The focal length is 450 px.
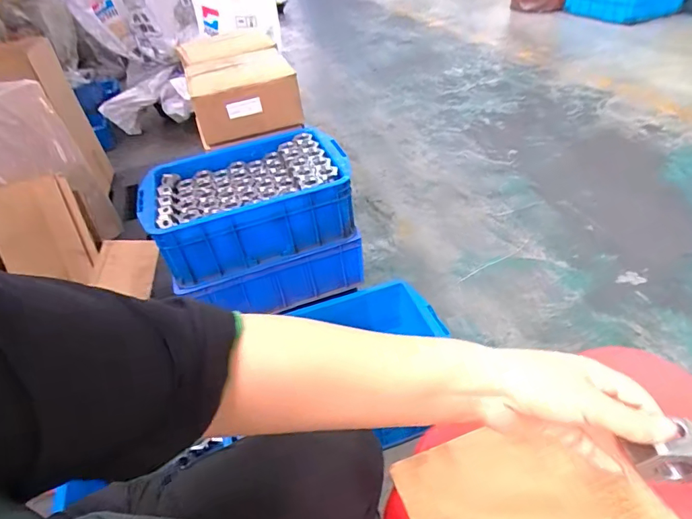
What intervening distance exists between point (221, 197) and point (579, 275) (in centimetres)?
97.4

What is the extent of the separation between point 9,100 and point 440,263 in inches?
48.32

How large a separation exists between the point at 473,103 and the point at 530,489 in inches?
91.76

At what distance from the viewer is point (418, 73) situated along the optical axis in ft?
8.723

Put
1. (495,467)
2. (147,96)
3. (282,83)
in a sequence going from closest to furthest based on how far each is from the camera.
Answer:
1. (495,467)
2. (282,83)
3. (147,96)

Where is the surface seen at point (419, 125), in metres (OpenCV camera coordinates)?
(0.353, -0.642, 2.151)

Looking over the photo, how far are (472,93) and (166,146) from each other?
1.732 m

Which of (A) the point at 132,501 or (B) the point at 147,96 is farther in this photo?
(B) the point at 147,96

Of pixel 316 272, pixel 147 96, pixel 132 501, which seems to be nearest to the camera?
pixel 132 501

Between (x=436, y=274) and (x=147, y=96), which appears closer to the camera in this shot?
(x=436, y=274)

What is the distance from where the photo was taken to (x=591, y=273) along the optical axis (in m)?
1.252

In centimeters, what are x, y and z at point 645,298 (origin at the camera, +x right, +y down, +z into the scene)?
(77.7, 10.1, 116.8)

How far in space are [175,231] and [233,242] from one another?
0.376 feet

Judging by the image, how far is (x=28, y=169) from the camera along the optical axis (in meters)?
1.113

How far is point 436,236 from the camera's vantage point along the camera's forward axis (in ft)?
4.812

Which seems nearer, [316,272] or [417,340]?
[417,340]

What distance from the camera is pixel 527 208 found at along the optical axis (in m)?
1.529

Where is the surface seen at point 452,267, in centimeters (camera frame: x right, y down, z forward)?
(31.7, 2.5, 134.6)

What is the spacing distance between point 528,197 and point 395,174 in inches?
19.72

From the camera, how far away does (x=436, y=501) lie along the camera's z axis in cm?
35.2

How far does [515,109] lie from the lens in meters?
2.204

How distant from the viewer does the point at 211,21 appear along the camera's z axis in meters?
1.900

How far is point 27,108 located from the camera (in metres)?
1.164
